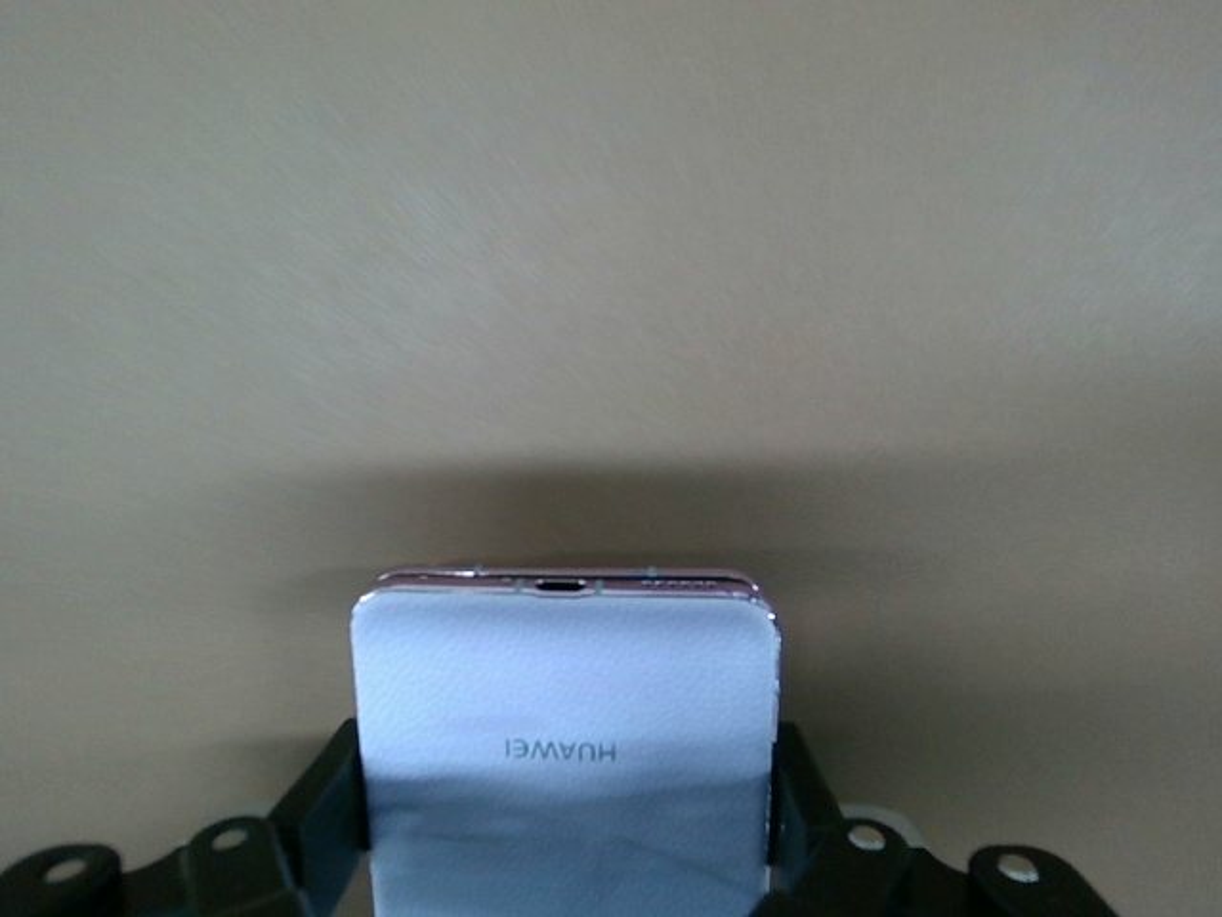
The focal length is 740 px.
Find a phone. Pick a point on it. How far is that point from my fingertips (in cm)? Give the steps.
Where the fingertips would meet: at (570, 746), depth ≈ 16.4 cm
Phone: at (566, 725), depth ≈ 12.9 cm
Ahead = object depth - fingertip depth = 12.9 - 16.4 = -3.5 cm
Right of the fingertips ≈ 0.1 cm
Down from the fingertips ≈ -1.7 cm
Total distance = √(ahead² + right² + down²) = √((-3.5)² + 0.1² + (-1.7)²) = 3.9 cm
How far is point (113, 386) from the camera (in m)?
0.15
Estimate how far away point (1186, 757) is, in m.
0.18
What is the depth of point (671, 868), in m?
0.13
